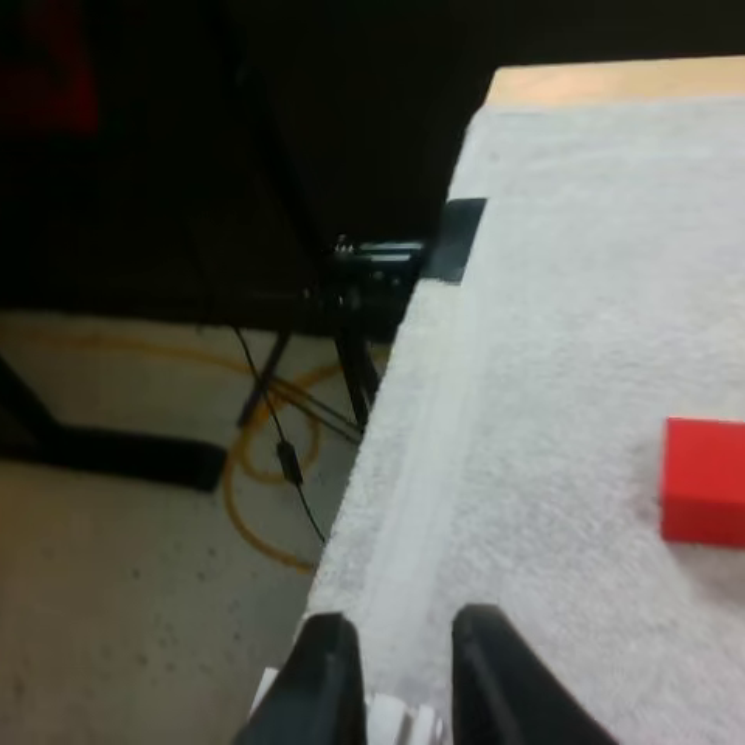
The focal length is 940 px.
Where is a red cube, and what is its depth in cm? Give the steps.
Position in the image: (713, 458)
Edges: (708, 542), (716, 421)
Size in the image = √((716 − 708)² + (542 − 421)²) = 121 px
Physical size ≈ 5.1 cm
Depth = focal length × physical size / size in the image = 940 × 5.1 / 121 = 39.6 cm
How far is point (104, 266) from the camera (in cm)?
159.7
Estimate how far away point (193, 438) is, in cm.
149.6
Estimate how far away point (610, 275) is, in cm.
51.6
